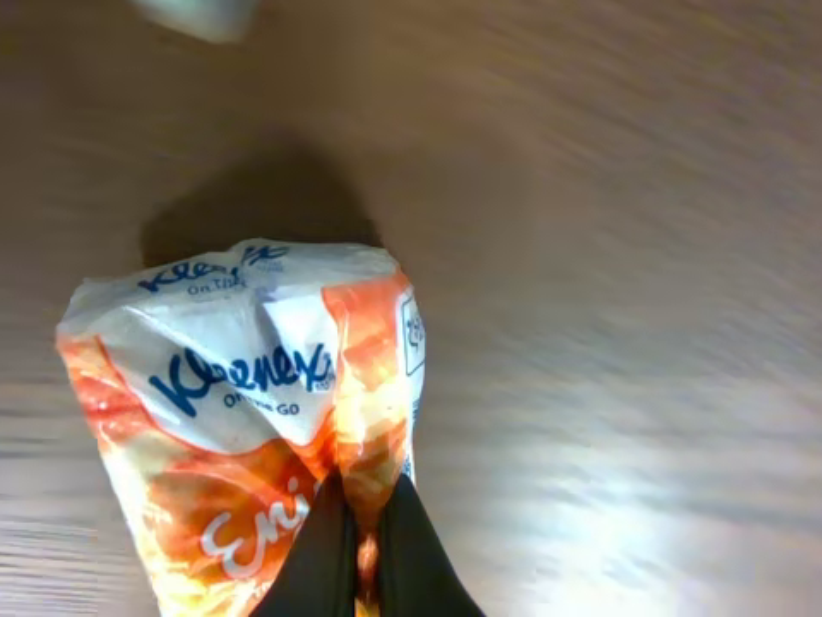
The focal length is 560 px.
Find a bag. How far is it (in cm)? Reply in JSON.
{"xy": [244, 352], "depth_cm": 8.2}
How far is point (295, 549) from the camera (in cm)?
6.8
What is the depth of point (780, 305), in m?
0.103
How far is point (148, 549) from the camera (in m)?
0.091
